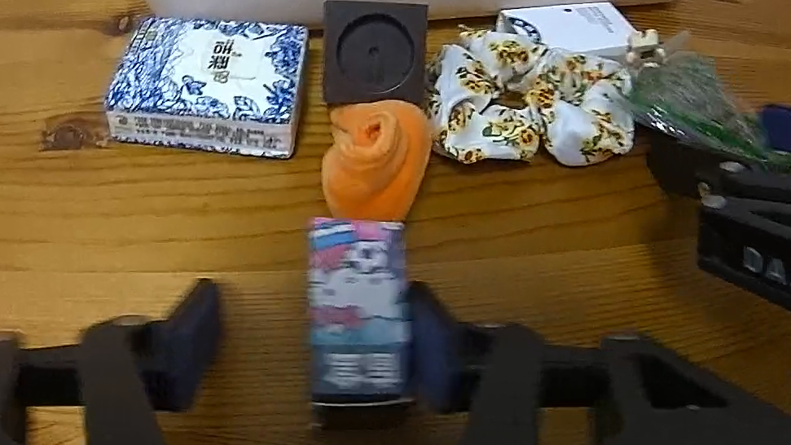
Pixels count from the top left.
Q: Is the blue-white patterned box at pixel (191, 83)'s width under 2.6 centimetres? Answer in JSON.
A: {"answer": false}
Q: Which lies at a shorter distance from the camera: the orange cloth at pixel (373, 171) or the blue-white patterned box at pixel (191, 83)? Answer in JSON.
A: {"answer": "orange cloth"}
Q: Measure how far the blue-white patterned box at pixel (191, 83) and the orange cloth at pixel (373, 171) are from each other. I need it in cm. A rough figure will do. Answer in JSON.
A: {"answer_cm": 7}
